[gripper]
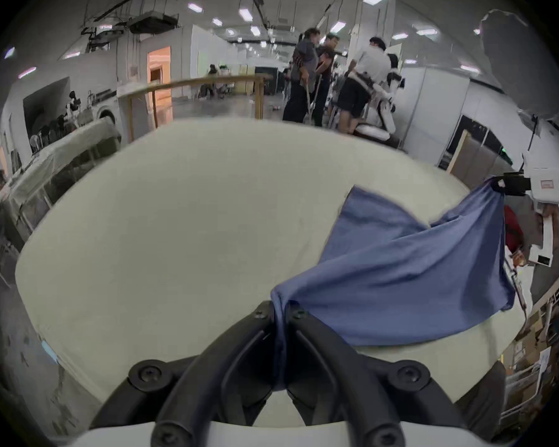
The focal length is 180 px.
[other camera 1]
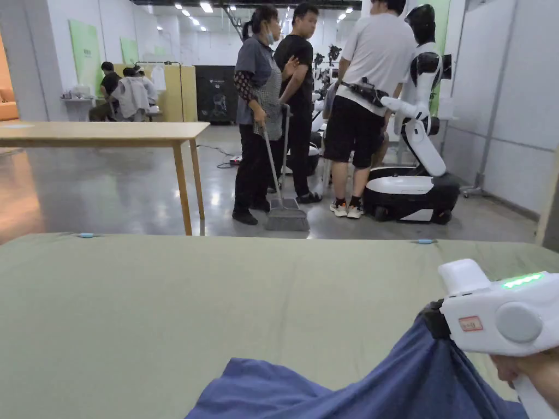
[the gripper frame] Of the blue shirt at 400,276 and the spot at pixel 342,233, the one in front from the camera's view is the blue shirt at 400,276.
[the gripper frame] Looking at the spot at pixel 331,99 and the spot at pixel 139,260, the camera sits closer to the spot at pixel 139,260.
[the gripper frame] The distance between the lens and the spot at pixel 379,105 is 6.1 feet.
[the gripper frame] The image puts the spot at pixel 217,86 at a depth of 14.5 feet.
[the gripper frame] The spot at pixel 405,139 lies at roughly 8.5 feet from the camera.
